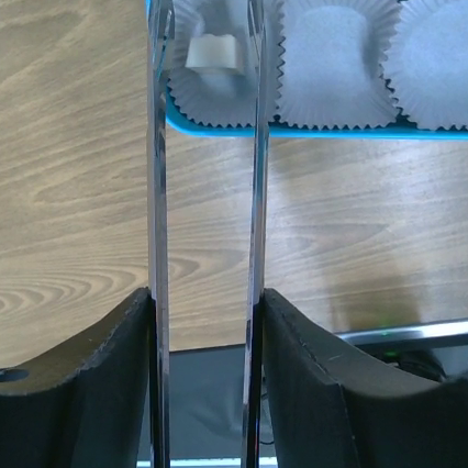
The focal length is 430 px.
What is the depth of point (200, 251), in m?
0.30
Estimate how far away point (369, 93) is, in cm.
20.6
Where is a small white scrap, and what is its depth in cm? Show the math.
Location: (214, 54)
Opposite edges: (188, 54), (241, 54)
Size in pixels = 241 - 188 = 53 px
Physical size ≈ 2.7 cm
Distance = focal length × physical size / size in pixels = 430 × 2.7 / 53 = 21.9 cm
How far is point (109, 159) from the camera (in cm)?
28.0
